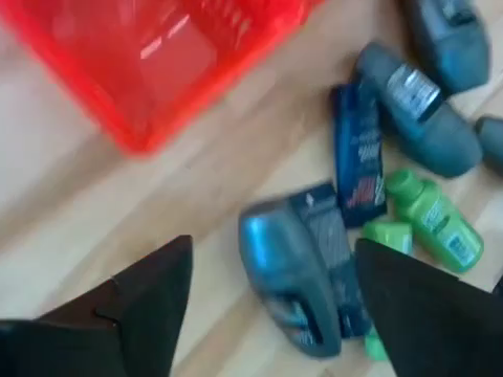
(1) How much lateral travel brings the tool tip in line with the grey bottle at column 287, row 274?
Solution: 16 millimeters to the right to line up with the grey bottle at column 287, row 274.
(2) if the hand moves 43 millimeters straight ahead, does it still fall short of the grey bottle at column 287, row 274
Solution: Yes.
